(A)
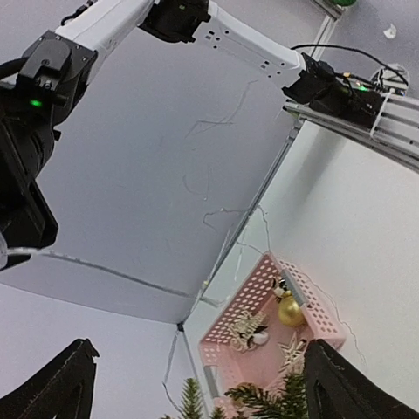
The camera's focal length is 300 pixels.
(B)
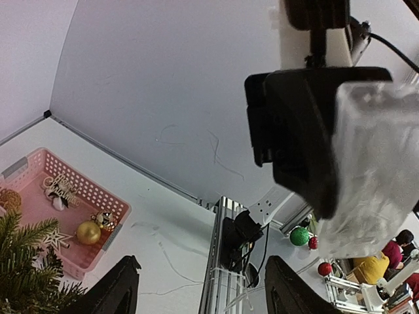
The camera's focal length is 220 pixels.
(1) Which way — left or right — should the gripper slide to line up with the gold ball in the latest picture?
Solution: Left.
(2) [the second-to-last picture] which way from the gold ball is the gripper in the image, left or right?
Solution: Left.
